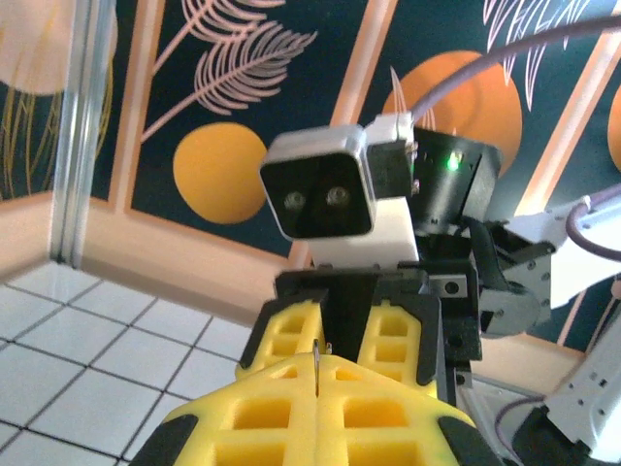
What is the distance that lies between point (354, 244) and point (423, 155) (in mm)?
76

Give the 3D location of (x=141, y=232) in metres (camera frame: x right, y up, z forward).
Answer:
(-0.316, 0.005, 0.721)

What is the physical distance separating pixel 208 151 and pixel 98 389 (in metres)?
0.403

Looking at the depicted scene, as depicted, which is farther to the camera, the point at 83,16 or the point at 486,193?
the point at 83,16

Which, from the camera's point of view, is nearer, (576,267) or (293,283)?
(293,283)

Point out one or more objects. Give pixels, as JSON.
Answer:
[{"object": "ring", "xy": [316, 361]}]

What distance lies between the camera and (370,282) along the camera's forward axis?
169 millimetres

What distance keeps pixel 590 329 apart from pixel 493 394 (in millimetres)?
224

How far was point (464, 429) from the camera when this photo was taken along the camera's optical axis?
0.060 m

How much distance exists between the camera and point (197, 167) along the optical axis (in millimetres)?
680

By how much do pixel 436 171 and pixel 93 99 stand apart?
641 millimetres

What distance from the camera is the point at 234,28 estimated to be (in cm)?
61.0

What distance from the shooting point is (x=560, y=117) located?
0.612 metres

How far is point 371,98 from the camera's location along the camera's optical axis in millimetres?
625

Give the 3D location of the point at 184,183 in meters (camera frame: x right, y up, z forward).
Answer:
(-0.223, 0.094, 0.690)

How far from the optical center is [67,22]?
0.580 meters

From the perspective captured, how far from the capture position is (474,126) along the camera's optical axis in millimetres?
626

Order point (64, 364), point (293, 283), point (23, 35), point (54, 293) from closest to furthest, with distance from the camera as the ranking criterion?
point (293, 283) < point (64, 364) < point (23, 35) < point (54, 293)
